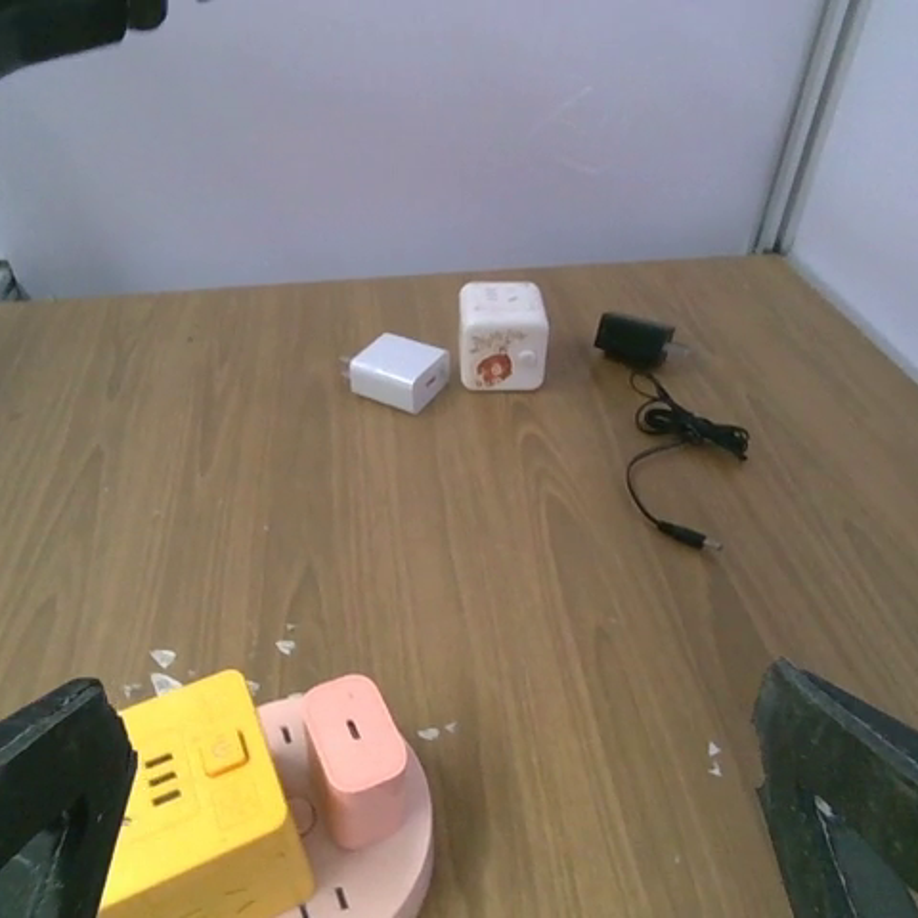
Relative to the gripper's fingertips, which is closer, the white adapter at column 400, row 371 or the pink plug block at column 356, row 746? the pink plug block
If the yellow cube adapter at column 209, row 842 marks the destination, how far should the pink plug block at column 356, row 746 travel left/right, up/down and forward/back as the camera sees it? left by 3.7 centimetres; down by 1.3 centimetres; back by 3.9 centimetres
